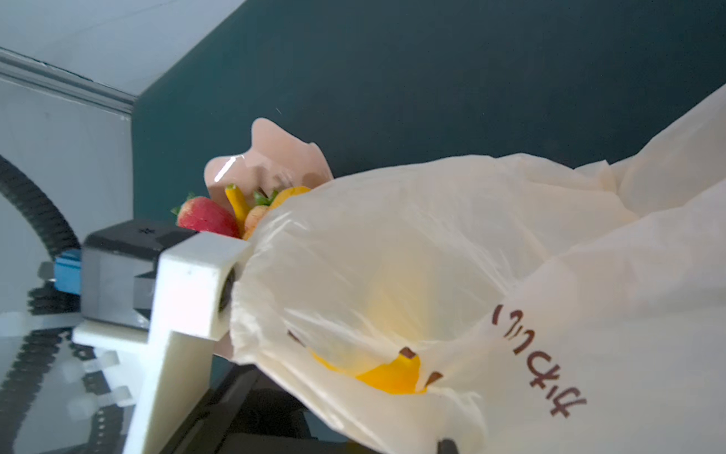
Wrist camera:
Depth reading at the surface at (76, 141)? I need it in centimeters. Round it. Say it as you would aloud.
seventy-five centimetres
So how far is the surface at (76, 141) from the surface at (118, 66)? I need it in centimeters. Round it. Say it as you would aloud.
fourteen centimetres
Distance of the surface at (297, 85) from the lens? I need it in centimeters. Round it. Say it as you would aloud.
forty-nine centimetres
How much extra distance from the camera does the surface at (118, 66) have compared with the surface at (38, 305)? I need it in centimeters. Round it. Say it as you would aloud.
fifty-six centimetres
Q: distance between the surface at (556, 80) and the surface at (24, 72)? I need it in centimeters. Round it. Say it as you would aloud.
eighty-one centimetres
